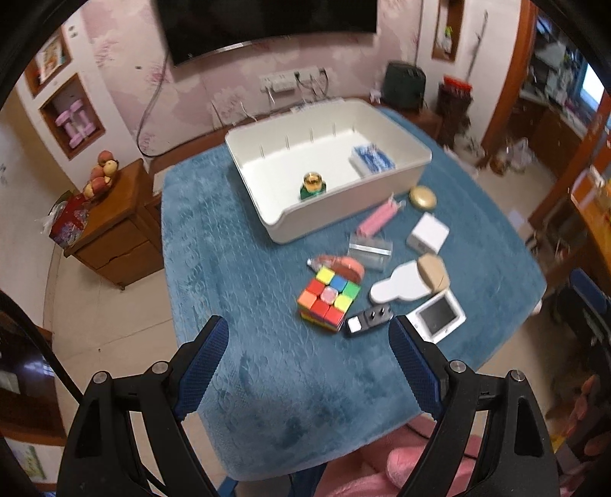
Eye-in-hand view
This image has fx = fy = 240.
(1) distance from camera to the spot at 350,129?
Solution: 486 mm
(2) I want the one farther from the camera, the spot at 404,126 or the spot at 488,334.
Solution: the spot at 404,126
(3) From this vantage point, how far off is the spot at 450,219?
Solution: 395 mm
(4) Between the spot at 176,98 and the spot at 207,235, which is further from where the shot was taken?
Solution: the spot at 176,98
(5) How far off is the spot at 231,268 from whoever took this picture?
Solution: 369 mm
